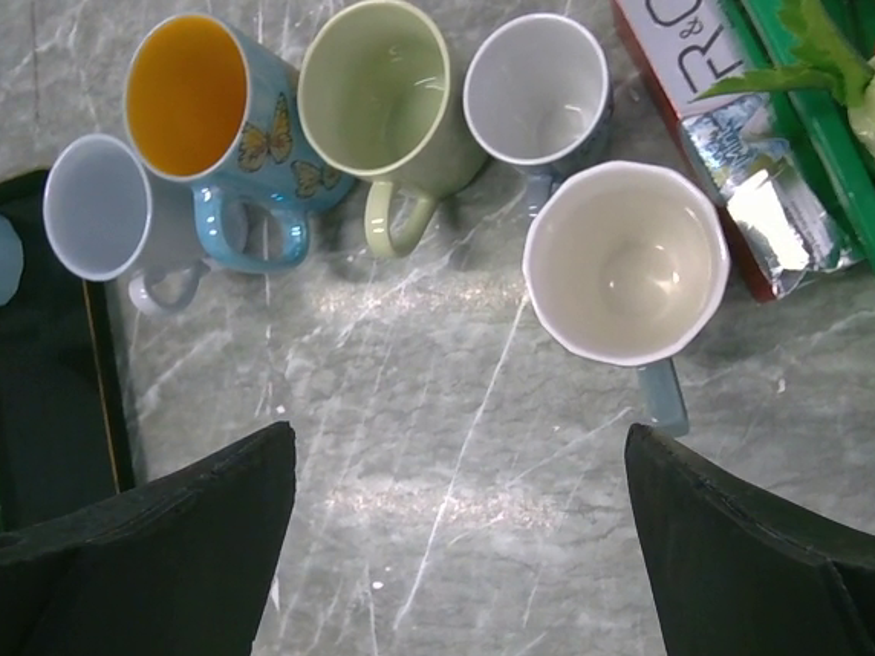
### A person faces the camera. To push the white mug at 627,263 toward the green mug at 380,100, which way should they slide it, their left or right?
right

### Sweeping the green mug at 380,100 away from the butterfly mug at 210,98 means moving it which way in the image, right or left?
right

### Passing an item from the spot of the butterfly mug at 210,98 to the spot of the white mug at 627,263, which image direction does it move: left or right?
right

